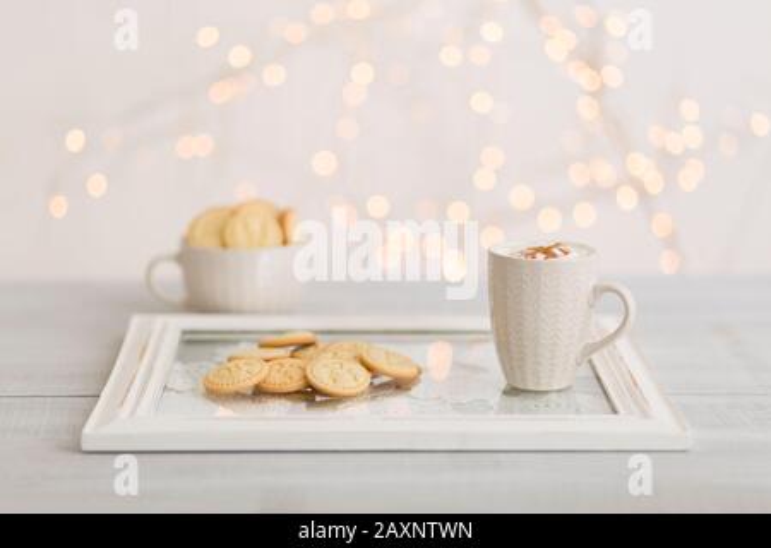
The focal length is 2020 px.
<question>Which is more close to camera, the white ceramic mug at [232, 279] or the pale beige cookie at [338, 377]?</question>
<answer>The pale beige cookie</answer>
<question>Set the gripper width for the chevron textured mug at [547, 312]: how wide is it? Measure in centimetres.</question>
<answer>10.8 centimetres</answer>
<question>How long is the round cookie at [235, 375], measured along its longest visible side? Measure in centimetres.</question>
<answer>4.8 centimetres</answer>
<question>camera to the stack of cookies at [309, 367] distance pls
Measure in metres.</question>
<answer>1.500 metres</answer>
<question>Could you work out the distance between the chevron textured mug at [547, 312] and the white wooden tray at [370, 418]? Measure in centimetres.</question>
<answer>16.7 centimetres</answer>
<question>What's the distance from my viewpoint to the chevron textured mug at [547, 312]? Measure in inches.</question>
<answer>59.5 inches</answer>
